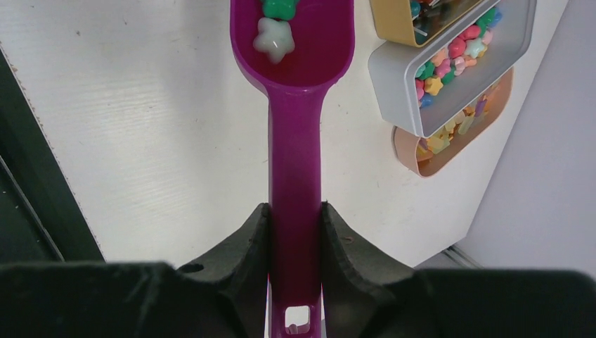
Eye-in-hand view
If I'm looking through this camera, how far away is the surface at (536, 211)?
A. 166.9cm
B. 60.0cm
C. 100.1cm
B
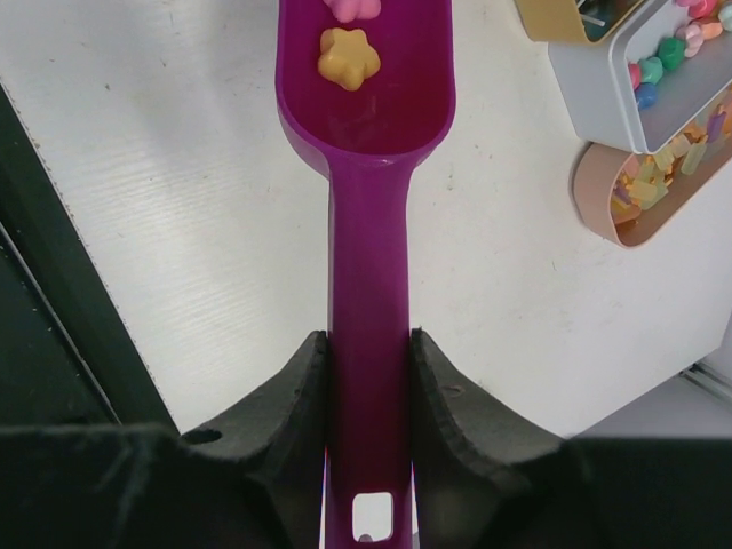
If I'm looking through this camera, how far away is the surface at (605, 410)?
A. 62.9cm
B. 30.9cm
A
